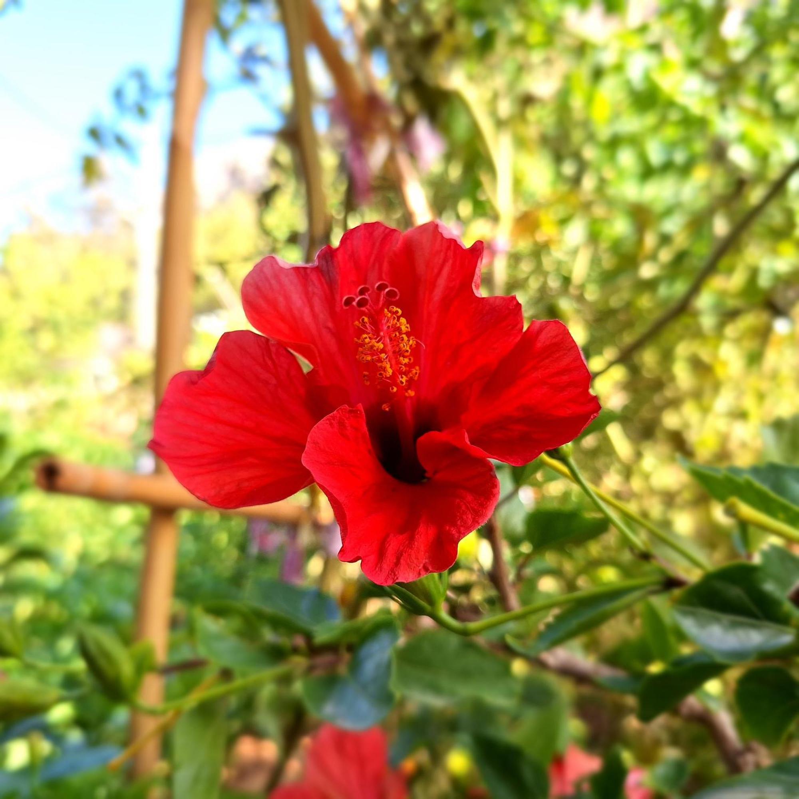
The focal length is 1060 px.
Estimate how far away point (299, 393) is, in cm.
24.9
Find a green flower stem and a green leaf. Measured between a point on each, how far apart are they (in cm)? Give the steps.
Green flower stem: at (547, 604), depth: about 25.2 cm
Green leaf: at (581, 620), depth: about 26.3 cm
Difference in the image plane: about 1.2 cm
Depth difference = 26.3 - 25.2 = 1.1 cm
Straight-line distance = sqrt(difference in the image plane^2 + depth difference^2) = sqrt(1.2^2 + 1.1^2) = 1.6 cm
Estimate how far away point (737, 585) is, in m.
0.273
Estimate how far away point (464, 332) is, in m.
0.245
